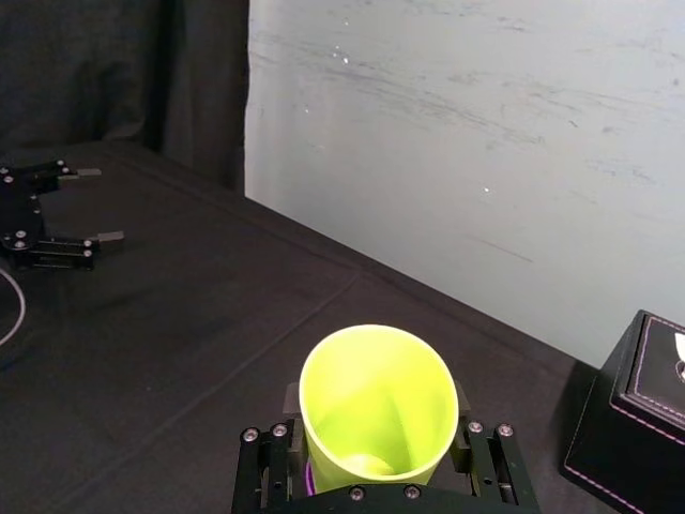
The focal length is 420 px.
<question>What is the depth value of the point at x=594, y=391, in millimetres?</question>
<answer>around 364 millimetres</answer>
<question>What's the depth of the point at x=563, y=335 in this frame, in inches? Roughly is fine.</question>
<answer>around 27 inches</answer>
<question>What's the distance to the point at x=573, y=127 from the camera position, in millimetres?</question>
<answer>around 577 millimetres</answer>
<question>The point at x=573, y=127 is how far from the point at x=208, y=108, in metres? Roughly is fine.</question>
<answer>around 0.62 metres</answer>
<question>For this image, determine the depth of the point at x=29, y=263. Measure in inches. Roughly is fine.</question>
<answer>around 12 inches</answer>
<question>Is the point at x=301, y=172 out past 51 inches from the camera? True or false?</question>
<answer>false</answer>
